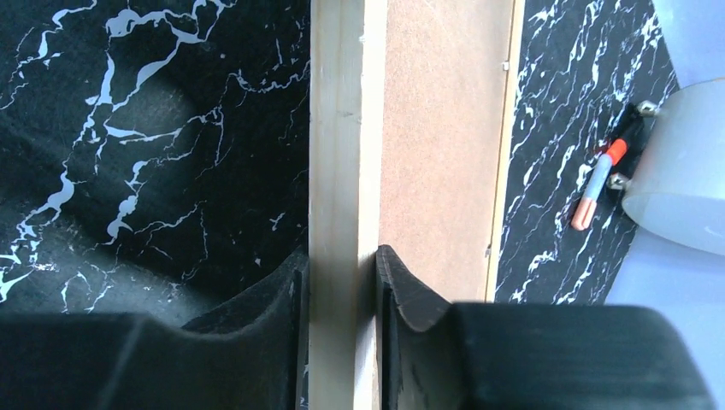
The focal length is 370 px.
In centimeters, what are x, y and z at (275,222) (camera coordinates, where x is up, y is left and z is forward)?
(-1.1, 6.9, 29.4)

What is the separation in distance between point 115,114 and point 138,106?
0.014 meters

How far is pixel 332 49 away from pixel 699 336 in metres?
0.747

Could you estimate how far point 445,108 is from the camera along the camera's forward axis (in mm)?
246

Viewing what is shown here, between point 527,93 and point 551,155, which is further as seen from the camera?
point 551,155

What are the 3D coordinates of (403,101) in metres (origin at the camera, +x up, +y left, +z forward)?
(0.059, -0.022, 0.204)

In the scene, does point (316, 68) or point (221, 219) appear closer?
point (316, 68)

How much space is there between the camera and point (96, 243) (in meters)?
0.232

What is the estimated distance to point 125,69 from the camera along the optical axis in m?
0.225

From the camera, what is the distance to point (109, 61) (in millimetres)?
220

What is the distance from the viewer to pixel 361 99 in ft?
0.393

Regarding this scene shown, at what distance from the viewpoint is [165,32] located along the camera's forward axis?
0.762 ft

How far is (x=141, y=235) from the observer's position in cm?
24.5

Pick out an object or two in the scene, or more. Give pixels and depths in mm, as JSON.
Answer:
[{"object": "strip", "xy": [335, 128], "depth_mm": 125}, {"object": "backing board", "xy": [440, 128], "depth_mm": 242}]

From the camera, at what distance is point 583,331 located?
3.3cm

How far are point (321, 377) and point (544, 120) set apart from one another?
17.31 inches

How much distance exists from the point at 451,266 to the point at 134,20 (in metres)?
0.263

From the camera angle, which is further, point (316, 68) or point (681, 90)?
point (681, 90)
